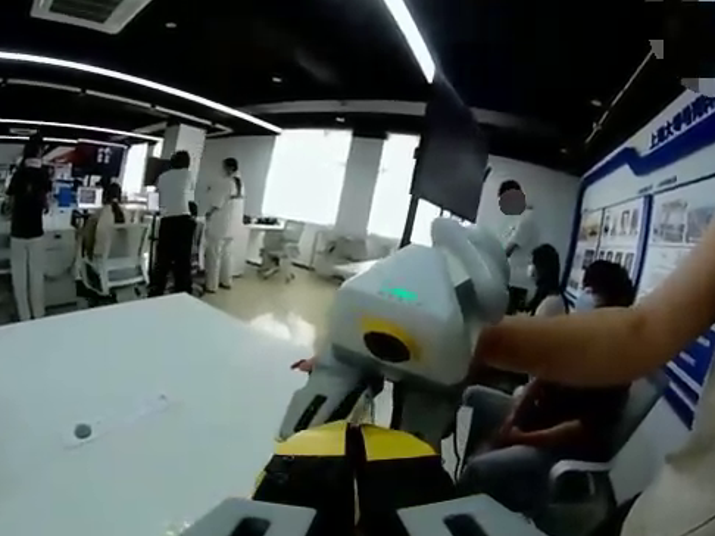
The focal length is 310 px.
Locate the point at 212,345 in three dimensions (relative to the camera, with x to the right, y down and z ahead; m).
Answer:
(-0.434, 0.229, 0.843)

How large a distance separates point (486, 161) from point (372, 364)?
1.239 metres

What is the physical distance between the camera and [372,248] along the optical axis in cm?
490.4

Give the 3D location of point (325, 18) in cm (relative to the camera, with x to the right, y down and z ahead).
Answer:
(-28.5, -234.3, 222.1)

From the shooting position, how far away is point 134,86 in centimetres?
341.0

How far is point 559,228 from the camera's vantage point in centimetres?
389.4

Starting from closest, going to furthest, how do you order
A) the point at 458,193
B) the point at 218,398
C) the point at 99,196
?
the point at 218,398 < the point at 458,193 < the point at 99,196

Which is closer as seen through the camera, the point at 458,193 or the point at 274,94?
the point at 458,193

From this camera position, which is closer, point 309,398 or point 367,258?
point 309,398

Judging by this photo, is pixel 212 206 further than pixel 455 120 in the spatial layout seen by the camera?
Yes

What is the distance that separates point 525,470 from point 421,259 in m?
1.023

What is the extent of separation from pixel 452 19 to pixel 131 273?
3.377 metres

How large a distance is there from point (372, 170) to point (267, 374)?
476.4 cm

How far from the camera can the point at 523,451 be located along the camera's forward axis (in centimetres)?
82.4

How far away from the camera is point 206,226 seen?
3357 millimetres

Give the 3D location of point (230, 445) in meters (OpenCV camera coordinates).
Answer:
(-0.238, 0.330, 0.479)

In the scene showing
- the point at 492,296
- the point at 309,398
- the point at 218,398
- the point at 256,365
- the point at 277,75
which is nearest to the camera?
the point at 492,296

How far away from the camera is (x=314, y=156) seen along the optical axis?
214.38 inches

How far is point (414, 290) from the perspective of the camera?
0.421 feet

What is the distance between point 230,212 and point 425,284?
3.691 metres

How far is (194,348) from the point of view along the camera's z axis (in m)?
0.795

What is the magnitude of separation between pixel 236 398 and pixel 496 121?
401.0 centimetres

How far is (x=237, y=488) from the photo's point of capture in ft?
1.262
